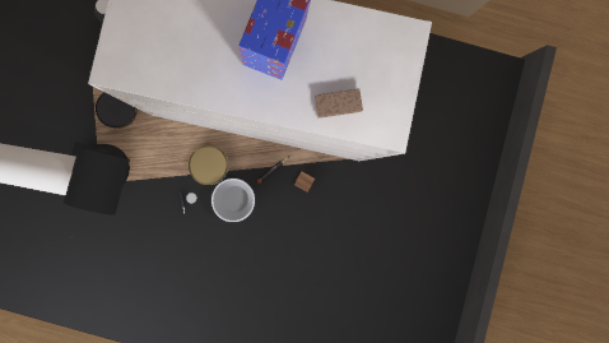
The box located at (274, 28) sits 0.89 m from the camera.
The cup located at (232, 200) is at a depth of 1.58 m.
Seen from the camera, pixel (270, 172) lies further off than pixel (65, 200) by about 0.50 m.
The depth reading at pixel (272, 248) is 1.59 m.
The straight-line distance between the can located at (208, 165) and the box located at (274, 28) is 0.70 m.
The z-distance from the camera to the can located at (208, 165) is 1.55 m.
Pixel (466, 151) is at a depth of 1.61 m.
